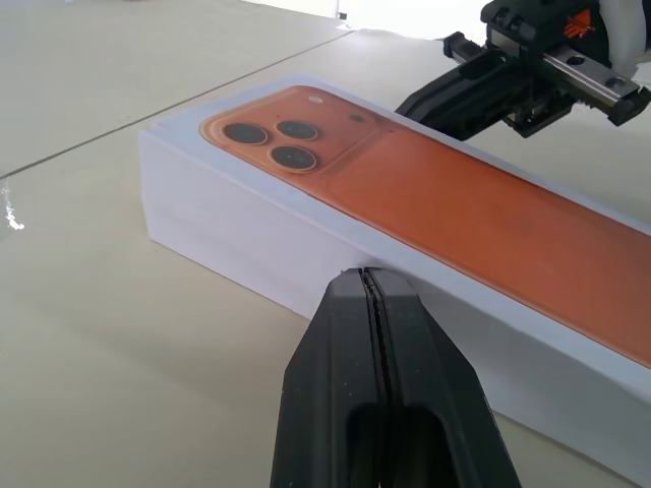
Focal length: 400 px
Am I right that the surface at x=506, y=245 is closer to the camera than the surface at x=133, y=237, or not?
Yes.

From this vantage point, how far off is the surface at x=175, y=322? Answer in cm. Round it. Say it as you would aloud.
Thirteen centimetres.

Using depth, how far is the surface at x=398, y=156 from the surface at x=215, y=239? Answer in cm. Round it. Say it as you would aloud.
Seven centimetres.

